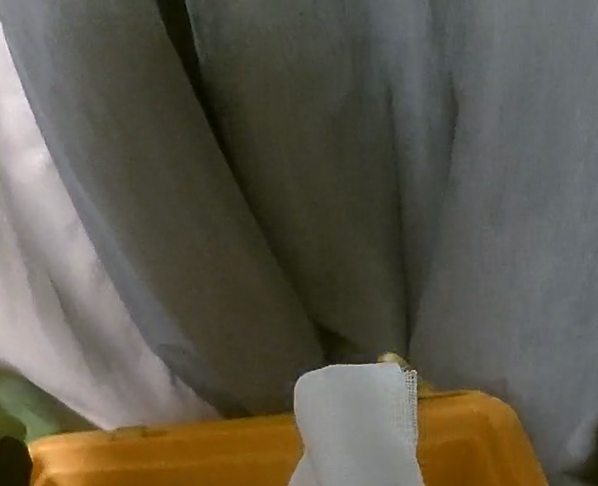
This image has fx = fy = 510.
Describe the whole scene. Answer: Large folds of grey fabric fill most of the view, with paler fabric showing on the left. At the bottom is an orange object with rounded corners and a white woven strip lying over it. A bit of green is visible in the lower left.
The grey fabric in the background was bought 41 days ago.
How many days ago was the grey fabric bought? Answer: 41 days ago
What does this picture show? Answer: A strip of white woven fabric hangs over the edge of an orange object, with draped grey fabric behind it.
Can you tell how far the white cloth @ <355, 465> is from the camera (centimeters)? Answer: 11.3
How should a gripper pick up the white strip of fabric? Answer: Pinch it gently and lift.
